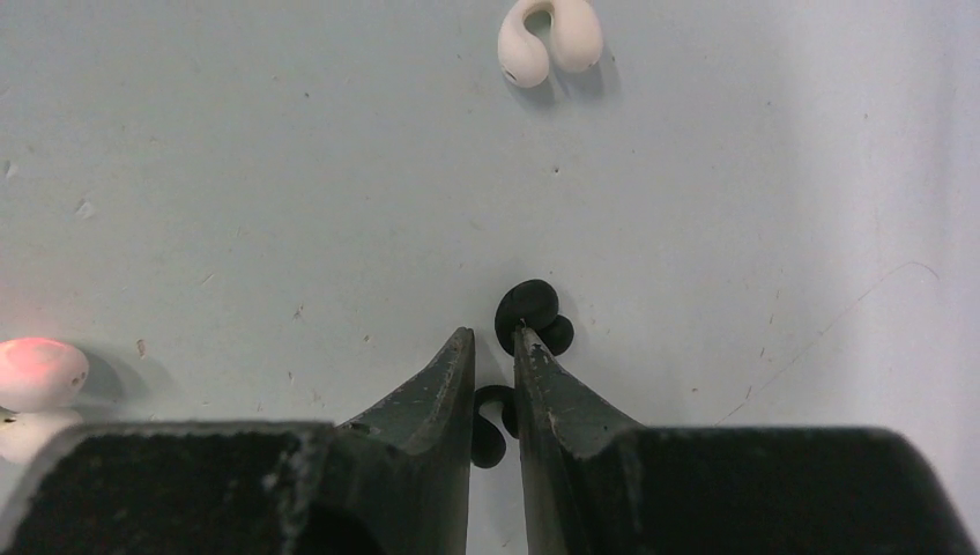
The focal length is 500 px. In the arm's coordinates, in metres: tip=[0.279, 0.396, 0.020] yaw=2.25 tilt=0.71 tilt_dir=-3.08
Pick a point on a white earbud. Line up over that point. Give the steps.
White earbud: pixel (577, 31)
Going straight down, the gripper lands at: (486, 331)
Error right in the image ≈ 0.022 m
Error up in the image ≈ 0.083 m
Image right, in the arm's axes = (cos(yaw), sin(yaw)) = (cos(2.25), sin(2.25)) = (-0.628, 0.778)
Image up, in the arm's axes = (-sin(yaw), cos(yaw)) = (-0.778, -0.628)
Move = error right * image right + error up * image up = 0.022 * (-0.628, 0.778) + 0.083 * (-0.778, -0.628) = (-0.078, -0.035) m
Goal = tip + move = (0.279, 0.396) + (-0.078, -0.035) = (0.201, 0.361) m
Distance to move = sqrt((-0.078)^2 + (-0.035)^2) = 0.085 m
Already lined up (within 0.02 m)? 0.085 >= 0.02, so no
